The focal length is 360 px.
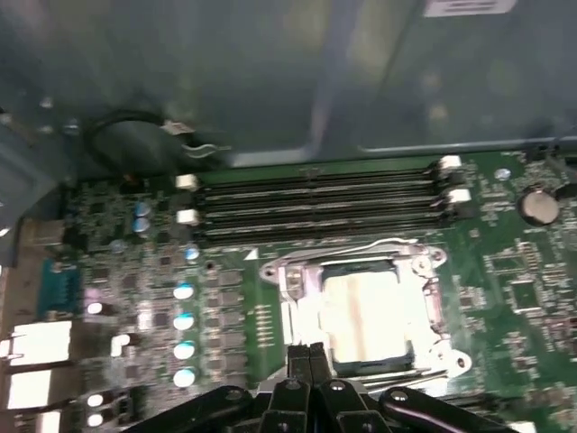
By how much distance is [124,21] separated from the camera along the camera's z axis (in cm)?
11.4

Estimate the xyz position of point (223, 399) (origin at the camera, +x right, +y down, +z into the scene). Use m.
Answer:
(-0.019, 0.052, 0.104)

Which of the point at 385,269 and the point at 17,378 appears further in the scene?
the point at 385,269

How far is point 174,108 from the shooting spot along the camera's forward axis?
0.16 meters

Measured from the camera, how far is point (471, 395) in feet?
0.58

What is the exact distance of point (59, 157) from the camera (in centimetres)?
15.7

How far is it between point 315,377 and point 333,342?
0.185 feet

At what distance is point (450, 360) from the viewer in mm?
179

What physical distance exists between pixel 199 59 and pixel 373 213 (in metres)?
0.12

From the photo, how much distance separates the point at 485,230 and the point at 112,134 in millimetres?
206

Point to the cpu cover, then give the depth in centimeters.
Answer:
(296, 301), 18.6 centimeters

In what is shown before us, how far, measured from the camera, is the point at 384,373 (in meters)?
0.18

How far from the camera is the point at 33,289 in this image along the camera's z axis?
17.1 centimetres

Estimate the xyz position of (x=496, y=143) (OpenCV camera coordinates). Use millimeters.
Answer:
(127, -46, 215)

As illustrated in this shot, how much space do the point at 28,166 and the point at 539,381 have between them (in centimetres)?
25.7

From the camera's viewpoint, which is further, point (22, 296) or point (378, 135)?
point (378, 135)

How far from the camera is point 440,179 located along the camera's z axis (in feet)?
0.66

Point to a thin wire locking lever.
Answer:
[391, 240]

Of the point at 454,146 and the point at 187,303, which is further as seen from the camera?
the point at 454,146
